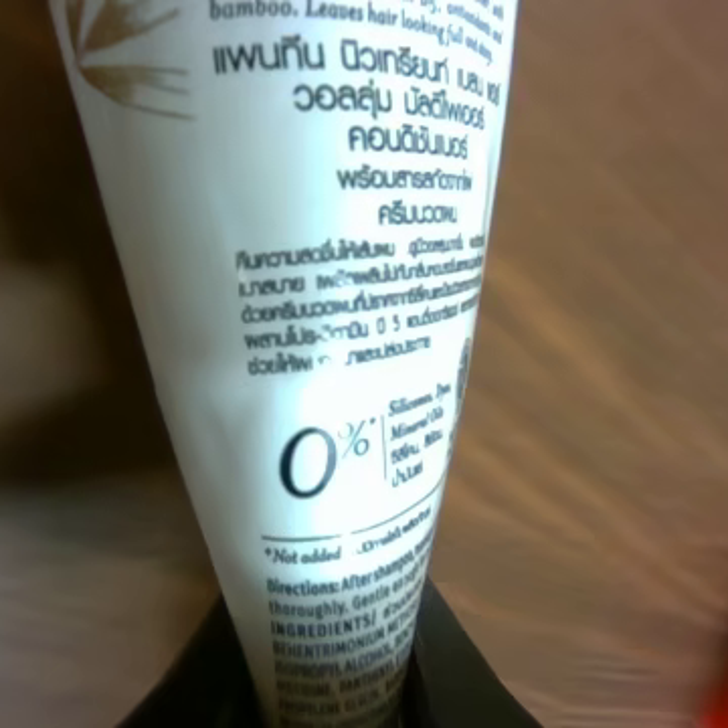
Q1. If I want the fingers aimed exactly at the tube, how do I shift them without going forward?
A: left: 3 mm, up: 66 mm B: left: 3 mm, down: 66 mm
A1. A

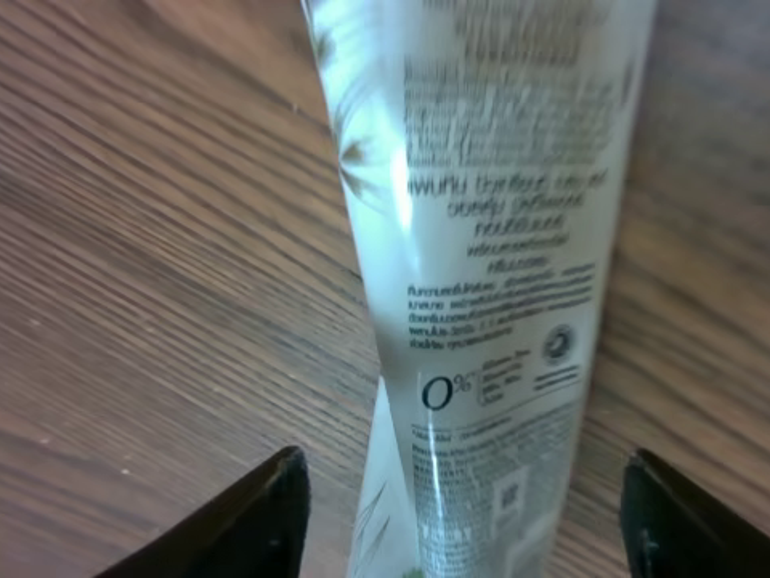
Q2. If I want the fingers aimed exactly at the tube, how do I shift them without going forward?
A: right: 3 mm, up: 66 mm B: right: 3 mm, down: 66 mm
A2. A

